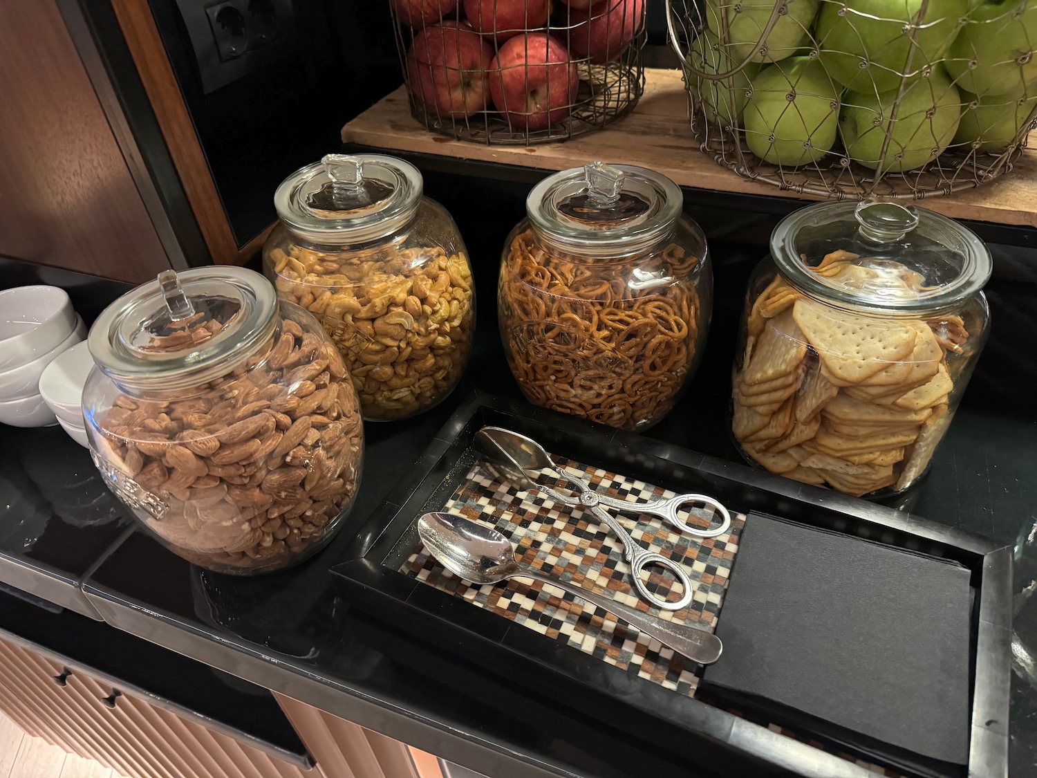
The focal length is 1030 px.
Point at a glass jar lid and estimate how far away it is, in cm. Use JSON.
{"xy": [881, 255], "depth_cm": 63.8}
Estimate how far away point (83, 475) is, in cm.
77.4
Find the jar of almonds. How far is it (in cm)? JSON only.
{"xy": [224, 419], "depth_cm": 58.3}
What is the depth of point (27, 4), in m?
0.62
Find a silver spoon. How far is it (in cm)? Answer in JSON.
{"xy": [501, 564], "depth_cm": 63.2}
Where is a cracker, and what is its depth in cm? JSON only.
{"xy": [852, 340], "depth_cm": 62.0}
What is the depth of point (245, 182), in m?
0.76
